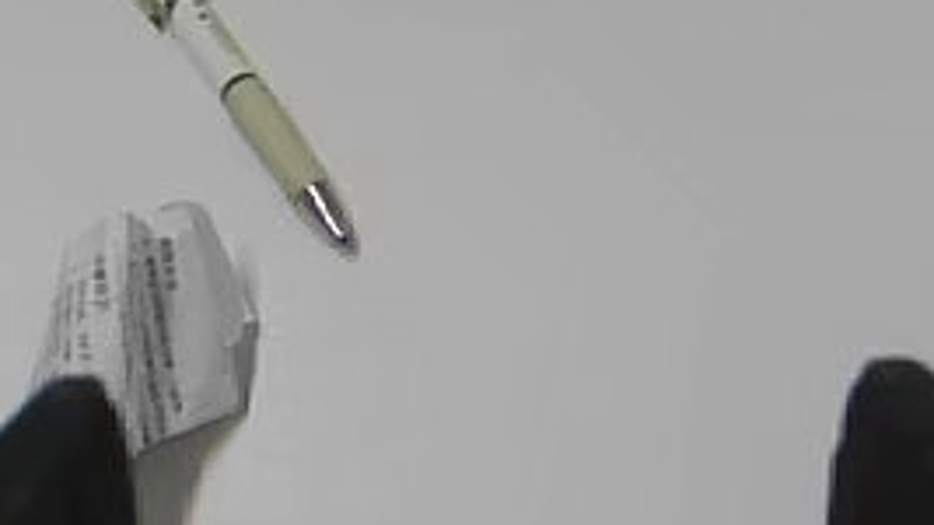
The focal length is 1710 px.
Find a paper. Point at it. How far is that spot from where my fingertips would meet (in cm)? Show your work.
Where the fingertips would meet: pixel (486, 502), depth: about 12.1 cm
Paper: pixel (152, 320), depth: about 36.0 cm
Forward = object depth - fingertip depth = 36.0 - 12.1 = 23.9 cm
Right of the fingertips: about -7.2 cm
Down from the fingertips: about 1.2 cm
Distance = sqrt(forward^2 + right^2 + down^2) = sqrt(23.9^2 + (-7.2)^2 + 1.2^2) = 25.0 cm
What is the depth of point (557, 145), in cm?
42.1
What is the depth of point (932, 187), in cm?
41.1
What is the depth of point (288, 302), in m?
0.395
